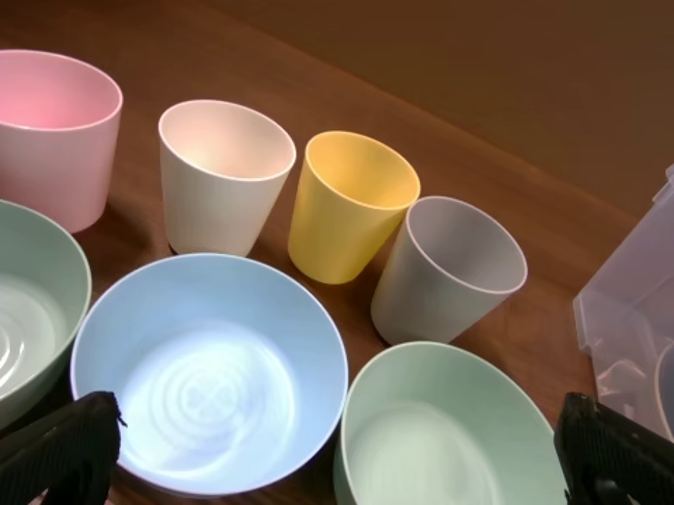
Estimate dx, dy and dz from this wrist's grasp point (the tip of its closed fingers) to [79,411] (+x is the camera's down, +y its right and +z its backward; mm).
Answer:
(-5, -47, 13)

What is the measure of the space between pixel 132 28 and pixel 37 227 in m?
0.351

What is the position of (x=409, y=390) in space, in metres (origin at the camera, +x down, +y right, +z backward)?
(0.079, 0.041, -0.258)

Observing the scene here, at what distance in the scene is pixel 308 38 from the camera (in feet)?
1.902

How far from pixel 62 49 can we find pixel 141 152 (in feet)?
0.520

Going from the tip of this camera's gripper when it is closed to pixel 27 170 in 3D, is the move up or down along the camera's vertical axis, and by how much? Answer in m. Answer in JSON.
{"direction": "up", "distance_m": 0.075}

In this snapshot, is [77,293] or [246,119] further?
[246,119]

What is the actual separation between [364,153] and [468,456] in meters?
0.197

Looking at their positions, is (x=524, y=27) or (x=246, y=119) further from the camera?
(x=524, y=27)

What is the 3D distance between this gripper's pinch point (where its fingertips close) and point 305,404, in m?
0.144

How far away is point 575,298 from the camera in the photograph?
0.402m

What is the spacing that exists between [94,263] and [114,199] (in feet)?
0.190

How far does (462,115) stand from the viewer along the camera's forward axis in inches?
22.65

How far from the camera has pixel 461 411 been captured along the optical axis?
0.855 feet

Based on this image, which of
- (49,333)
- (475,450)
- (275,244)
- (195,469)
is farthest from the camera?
(275,244)

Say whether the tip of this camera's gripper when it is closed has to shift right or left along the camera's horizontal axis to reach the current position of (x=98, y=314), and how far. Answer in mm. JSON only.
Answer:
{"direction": "left", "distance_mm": 103}

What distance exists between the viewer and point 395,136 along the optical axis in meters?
0.506

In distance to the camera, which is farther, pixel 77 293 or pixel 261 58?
pixel 261 58

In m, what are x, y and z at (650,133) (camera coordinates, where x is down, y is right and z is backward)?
(-0.138, 0.365, -0.522)

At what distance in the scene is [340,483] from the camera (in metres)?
0.202

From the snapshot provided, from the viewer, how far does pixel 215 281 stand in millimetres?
244

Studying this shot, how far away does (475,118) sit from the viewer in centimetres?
57.3

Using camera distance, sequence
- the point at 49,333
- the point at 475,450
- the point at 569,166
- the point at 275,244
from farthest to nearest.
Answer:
the point at 569,166
the point at 275,244
the point at 475,450
the point at 49,333

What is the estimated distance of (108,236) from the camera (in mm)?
284

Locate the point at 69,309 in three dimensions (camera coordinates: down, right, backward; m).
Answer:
(0.028, -0.131, -0.223)

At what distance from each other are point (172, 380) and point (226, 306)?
0.048 meters
